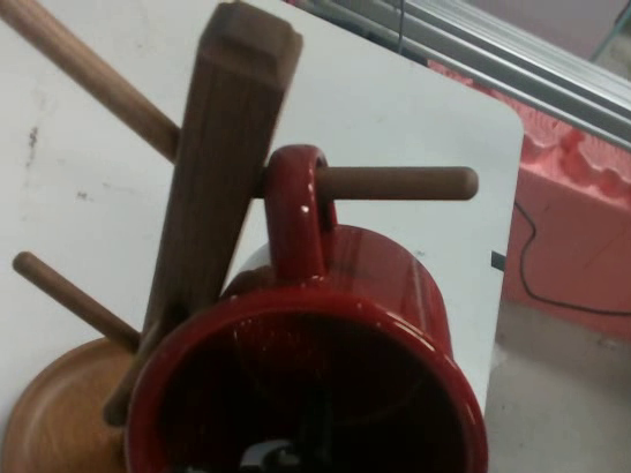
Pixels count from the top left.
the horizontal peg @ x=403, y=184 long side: 4.4 centimetres
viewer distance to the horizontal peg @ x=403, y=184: 18.9 centimetres
